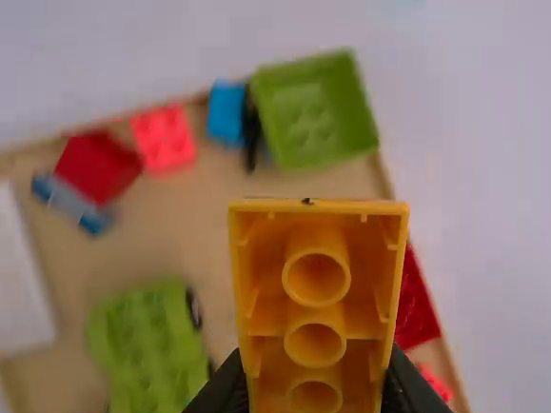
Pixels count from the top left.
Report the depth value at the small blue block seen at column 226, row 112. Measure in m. 0.223
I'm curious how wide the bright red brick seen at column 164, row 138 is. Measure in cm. 3.4
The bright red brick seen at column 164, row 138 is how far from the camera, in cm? 22.6
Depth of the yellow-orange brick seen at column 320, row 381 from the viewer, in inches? 3.3
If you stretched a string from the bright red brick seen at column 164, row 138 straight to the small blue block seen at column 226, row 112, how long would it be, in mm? 41
